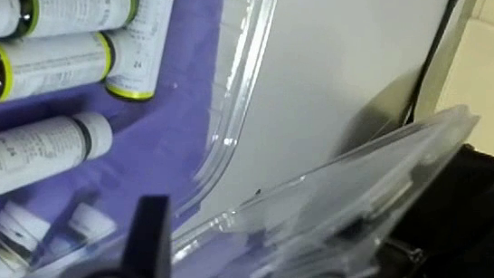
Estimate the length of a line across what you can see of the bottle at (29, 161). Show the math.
Real size ≈ 2.3 cm
Edge pixels: (19, 127), (35, 181)
Size in the image = √((35 − 19)² + (181 − 127)²) = 56 px
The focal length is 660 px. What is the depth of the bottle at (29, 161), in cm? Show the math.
Distance from the camera = focal length × real size ÷ size in the image = 660 × 2.3 ÷ 56 = 27.1 cm
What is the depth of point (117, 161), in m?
0.359
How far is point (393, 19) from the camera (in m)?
0.716
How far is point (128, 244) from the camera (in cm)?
13.0
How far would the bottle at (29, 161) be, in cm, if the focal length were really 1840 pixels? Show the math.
Distance from the camera = focal length × real size ÷ size in the image = 1840 × 2.3 ÷ 56 = 75.6 cm
